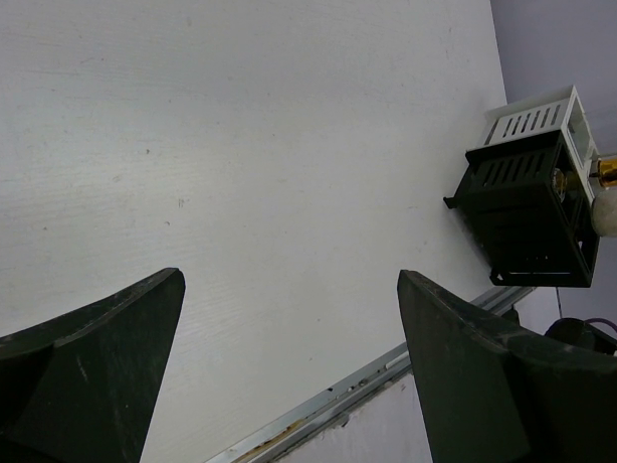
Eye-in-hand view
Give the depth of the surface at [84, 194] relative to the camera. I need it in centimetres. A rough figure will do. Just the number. 26
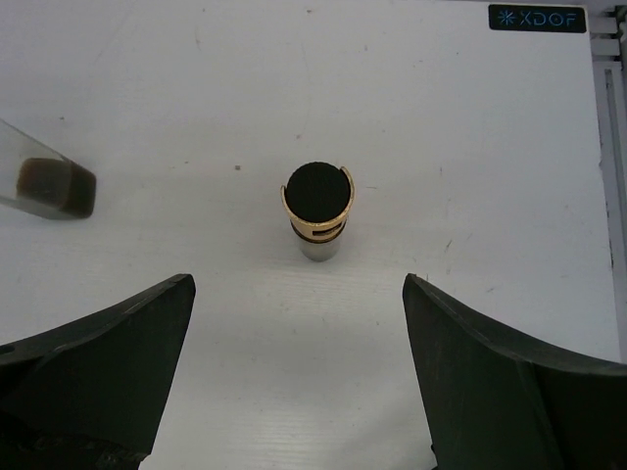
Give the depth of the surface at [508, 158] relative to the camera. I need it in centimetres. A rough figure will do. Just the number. 40
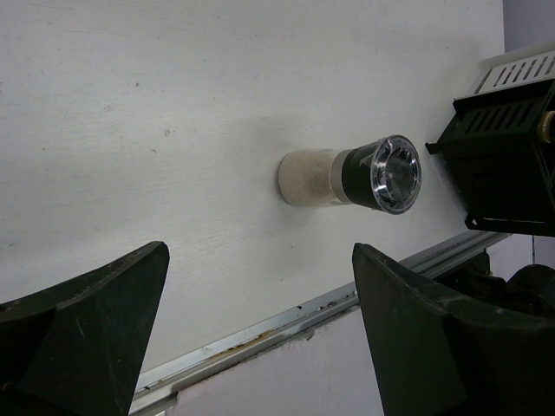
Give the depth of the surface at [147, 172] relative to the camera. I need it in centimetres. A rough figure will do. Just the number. 29
